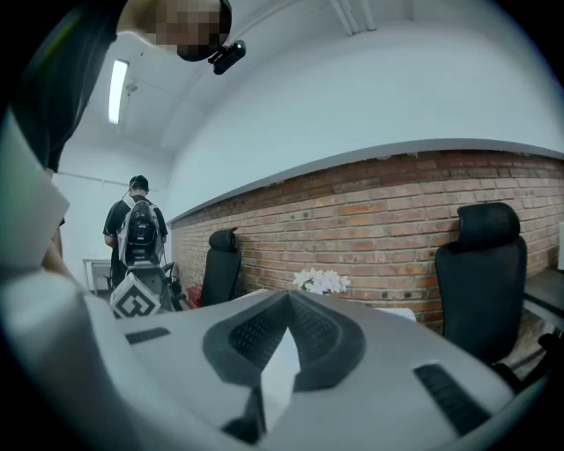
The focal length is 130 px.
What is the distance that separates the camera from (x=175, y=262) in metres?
2.041

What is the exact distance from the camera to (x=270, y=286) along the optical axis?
0.823 metres

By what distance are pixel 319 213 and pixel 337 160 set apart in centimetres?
28.4

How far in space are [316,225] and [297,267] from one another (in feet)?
0.873

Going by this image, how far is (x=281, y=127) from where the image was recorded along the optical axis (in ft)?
2.356

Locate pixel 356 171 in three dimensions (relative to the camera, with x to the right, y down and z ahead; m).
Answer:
(0.360, -0.269, 0.608)

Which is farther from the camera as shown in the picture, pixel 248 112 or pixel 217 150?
pixel 217 150

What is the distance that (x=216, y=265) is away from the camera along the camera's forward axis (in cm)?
91.2

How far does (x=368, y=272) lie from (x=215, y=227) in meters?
1.328

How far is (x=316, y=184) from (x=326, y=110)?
41.8 centimetres

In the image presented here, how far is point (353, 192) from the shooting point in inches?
24.09

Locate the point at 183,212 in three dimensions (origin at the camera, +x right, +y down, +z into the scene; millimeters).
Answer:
(-1383, -148, 1527)

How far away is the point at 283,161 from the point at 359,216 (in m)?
0.487

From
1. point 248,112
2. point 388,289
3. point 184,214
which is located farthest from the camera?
point 184,214

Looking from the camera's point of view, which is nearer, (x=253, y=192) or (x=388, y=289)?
(x=388, y=289)

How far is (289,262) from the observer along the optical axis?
768mm

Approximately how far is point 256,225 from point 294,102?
87.9cm

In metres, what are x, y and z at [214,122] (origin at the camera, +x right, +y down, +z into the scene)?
(-0.921, -1.299, 1.339)

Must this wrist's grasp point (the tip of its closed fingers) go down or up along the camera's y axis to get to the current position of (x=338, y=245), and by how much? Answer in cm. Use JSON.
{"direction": "down", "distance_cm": 5.5}

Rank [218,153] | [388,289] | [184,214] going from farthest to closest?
[184,214]
[218,153]
[388,289]

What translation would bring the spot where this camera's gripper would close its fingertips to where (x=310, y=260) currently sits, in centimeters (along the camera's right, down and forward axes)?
(14.0, 14.7, 59.4)

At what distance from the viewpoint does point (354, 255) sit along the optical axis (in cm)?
58.4

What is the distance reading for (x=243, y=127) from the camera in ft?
3.102

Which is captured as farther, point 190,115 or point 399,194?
point 190,115

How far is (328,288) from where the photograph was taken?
0.464m

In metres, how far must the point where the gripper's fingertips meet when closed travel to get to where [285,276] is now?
0.716

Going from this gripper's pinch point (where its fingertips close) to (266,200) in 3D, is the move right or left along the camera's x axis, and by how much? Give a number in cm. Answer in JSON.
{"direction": "left", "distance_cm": 13.0}
